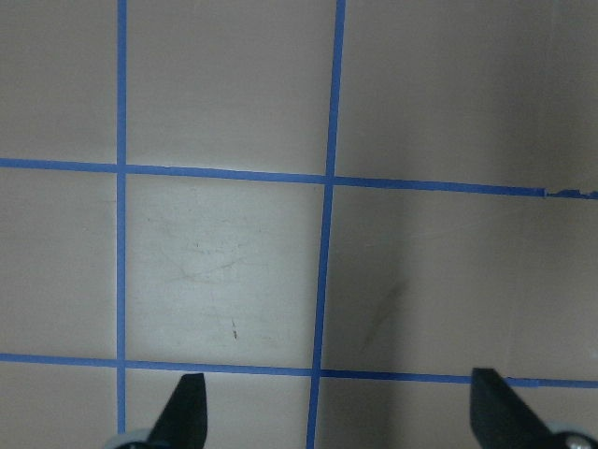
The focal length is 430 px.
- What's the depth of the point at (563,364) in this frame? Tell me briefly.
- Around 54.3 cm.
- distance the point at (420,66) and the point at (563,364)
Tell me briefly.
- Roughly 40.7 cm.
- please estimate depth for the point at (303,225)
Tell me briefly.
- 50.9 cm, roughly.
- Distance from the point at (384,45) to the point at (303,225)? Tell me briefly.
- Roughly 22.1 cm.
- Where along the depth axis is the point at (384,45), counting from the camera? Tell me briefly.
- Depth: 48.1 cm.
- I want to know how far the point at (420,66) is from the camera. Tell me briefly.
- Somewhere near 48.5 cm.
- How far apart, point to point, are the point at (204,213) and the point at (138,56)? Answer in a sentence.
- The distance is about 18.7 cm.
